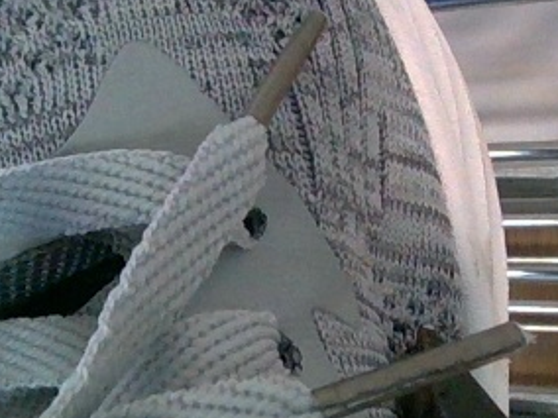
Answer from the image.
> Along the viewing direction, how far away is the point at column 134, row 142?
~8.8 cm
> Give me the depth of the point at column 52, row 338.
~7.8 cm
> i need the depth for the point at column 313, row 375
~8.0 cm
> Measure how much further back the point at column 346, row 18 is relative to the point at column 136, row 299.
~3.2 cm
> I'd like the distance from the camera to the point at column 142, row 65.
~9.2 cm
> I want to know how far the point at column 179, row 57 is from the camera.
~9.2 cm
